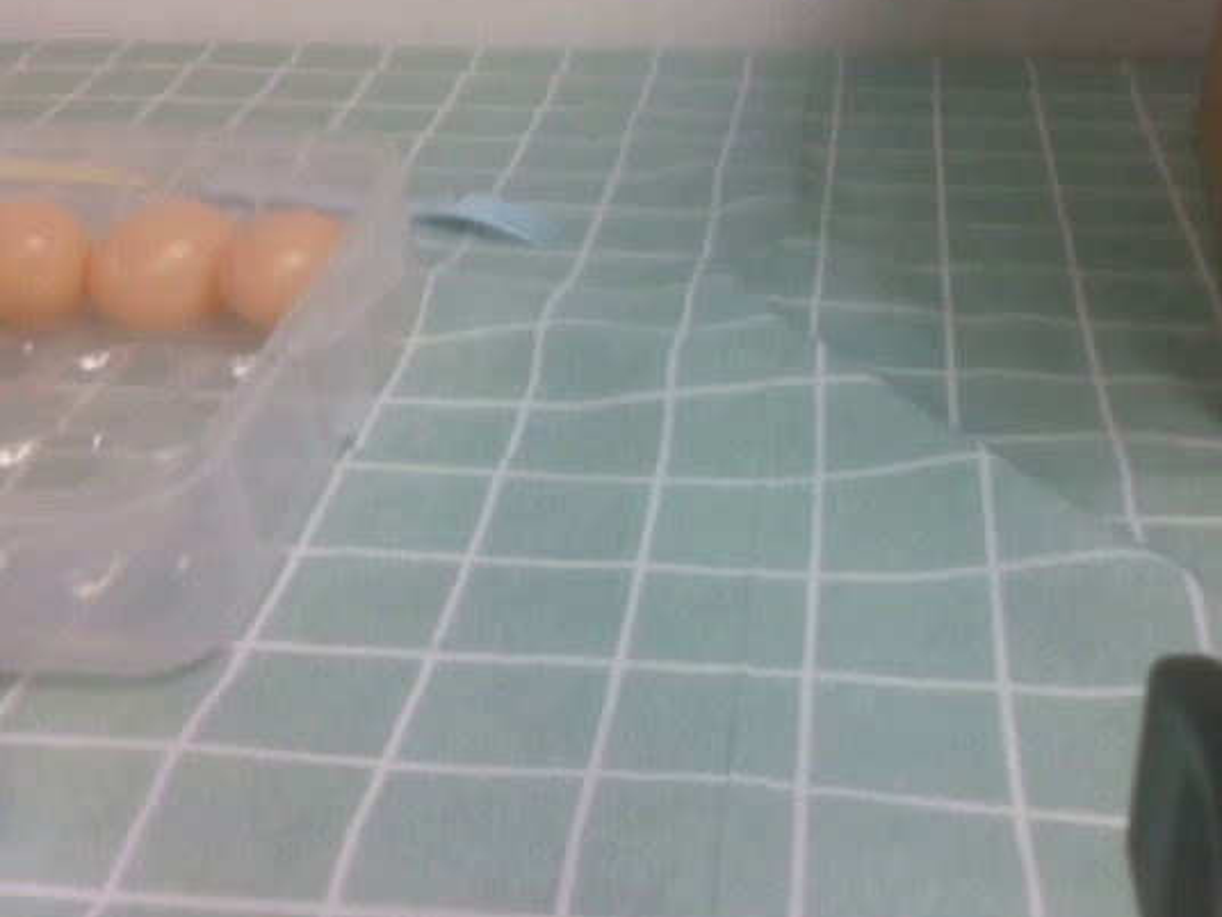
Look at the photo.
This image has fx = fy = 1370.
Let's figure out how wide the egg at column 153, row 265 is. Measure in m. 0.039 meters.
